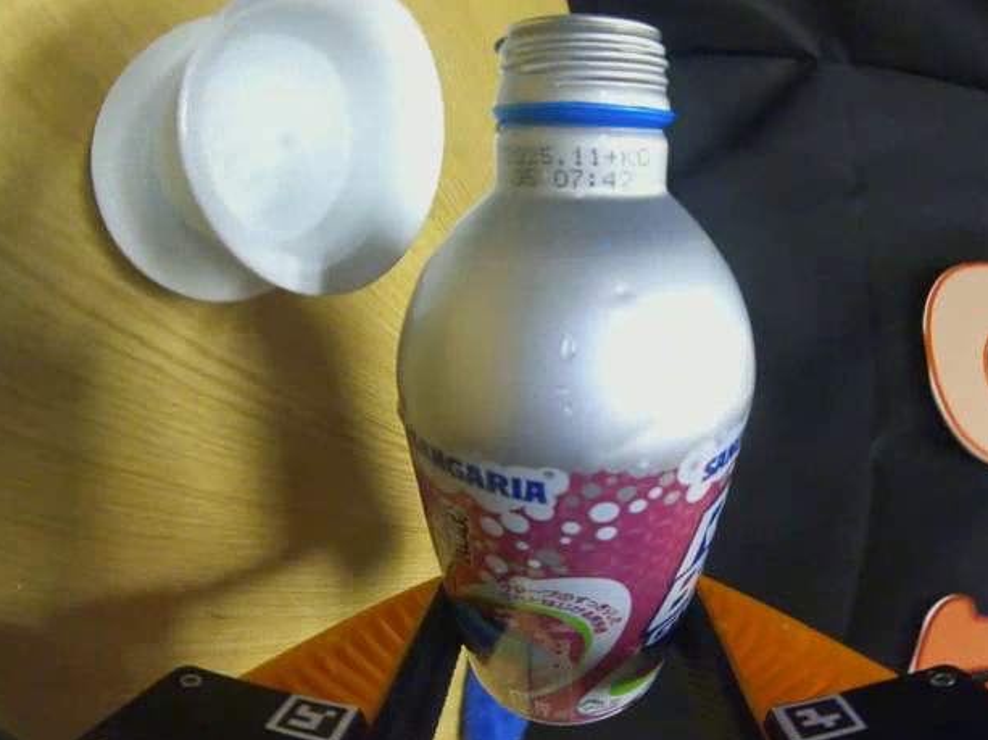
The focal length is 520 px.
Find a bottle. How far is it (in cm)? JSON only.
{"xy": [576, 332], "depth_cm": 7.0}
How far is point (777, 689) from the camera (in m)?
0.079
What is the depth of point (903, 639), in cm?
33.9
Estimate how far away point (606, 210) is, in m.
0.075
